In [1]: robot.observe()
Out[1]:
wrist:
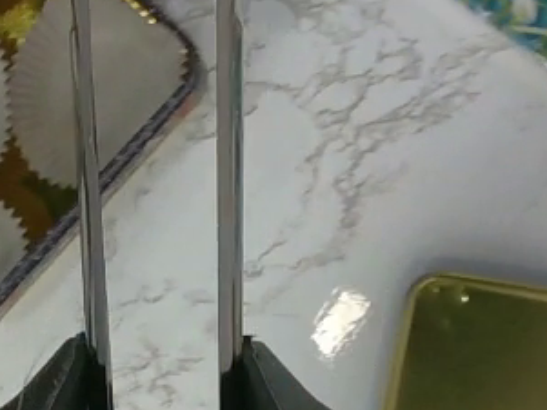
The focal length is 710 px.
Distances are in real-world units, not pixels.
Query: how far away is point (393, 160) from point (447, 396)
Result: 10.9 centimeters
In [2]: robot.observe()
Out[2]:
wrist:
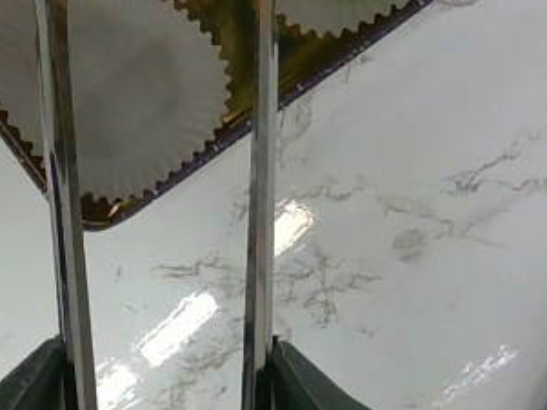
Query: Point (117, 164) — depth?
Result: 22.6 centimeters
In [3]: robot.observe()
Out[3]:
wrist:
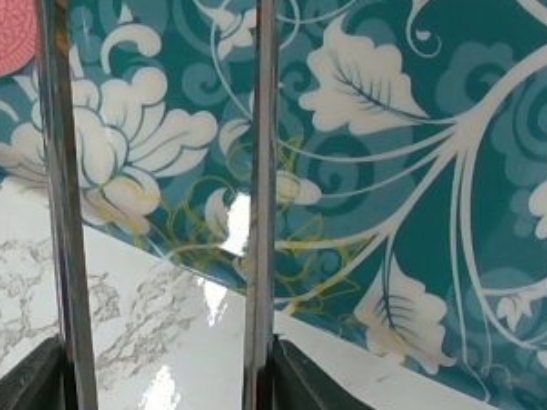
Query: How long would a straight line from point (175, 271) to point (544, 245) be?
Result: 13.1 centimeters
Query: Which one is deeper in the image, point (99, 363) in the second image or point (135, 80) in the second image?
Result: point (99, 363) in the second image
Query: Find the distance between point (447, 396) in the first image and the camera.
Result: 32.7 centimeters
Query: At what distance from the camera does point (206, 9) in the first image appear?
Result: 31.7 centimeters
